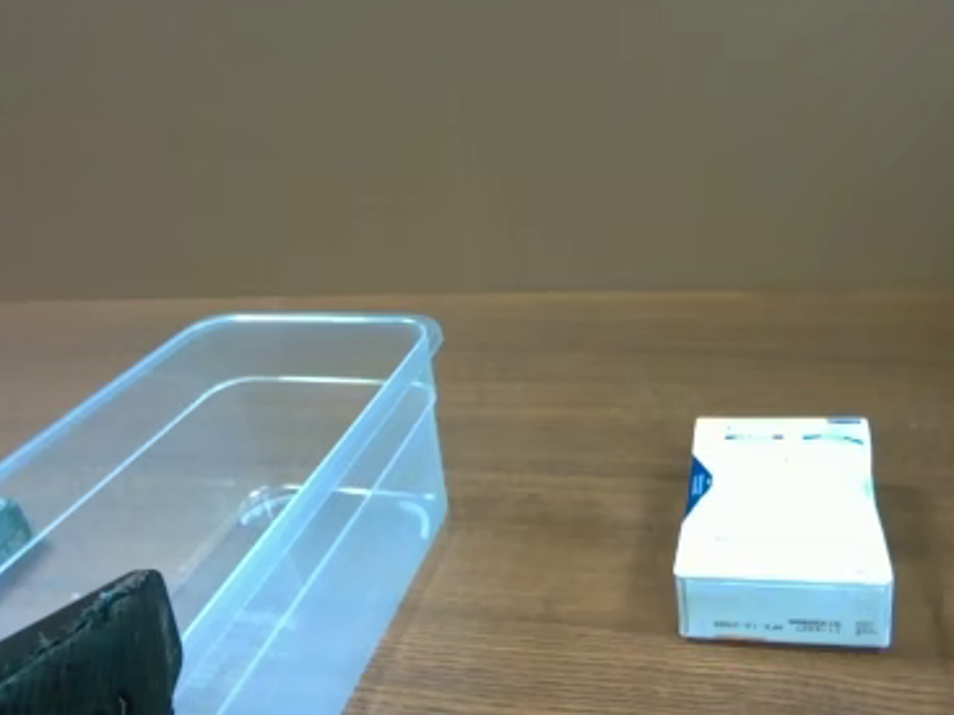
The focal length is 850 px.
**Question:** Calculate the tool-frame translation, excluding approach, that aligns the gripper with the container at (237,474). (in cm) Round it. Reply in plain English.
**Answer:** Go 19 cm left and 18 cm down.

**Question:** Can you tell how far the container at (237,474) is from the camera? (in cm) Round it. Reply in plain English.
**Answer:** Roughly 43 cm.

